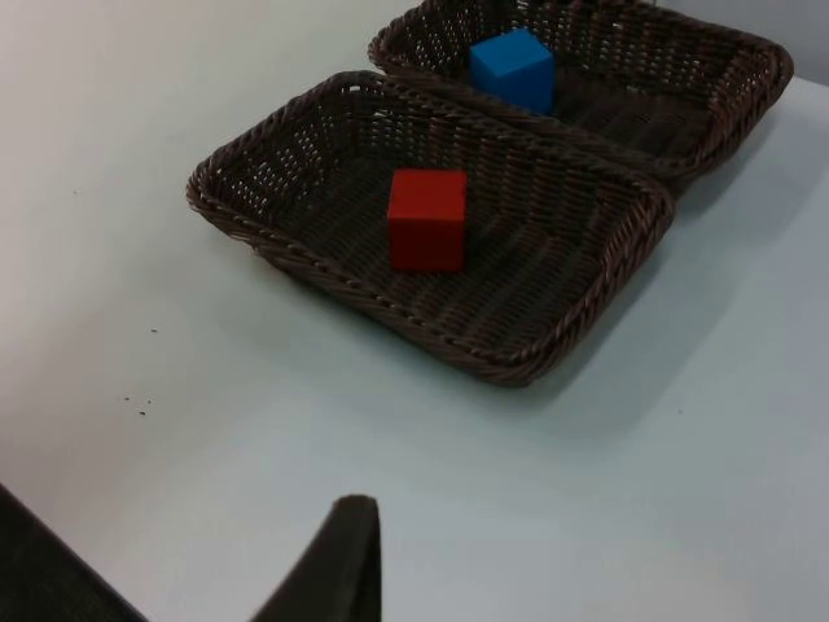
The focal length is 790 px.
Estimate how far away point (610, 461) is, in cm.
45.0
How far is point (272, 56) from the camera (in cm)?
76.8
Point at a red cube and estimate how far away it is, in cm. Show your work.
Location: (428, 204)
Opposite edges: (426, 170), (426, 270)
Size in pixels = 270 - 170 = 100 px
True size ≈ 6.7 cm
Distance from the camera = focal length × true size / size in pixels = 790 × 6.7 / 100 = 52.9 cm
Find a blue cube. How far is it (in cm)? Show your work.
Location: (511, 65)
Opposite edges: (470, 71), (553, 71)
Size in pixels = 553 - 470 = 83 px
True size ≈ 6.5 cm
Distance from the camera = focal length × true size / size in pixels = 790 × 6.5 / 83 = 61.9 cm
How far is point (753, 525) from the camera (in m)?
0.420
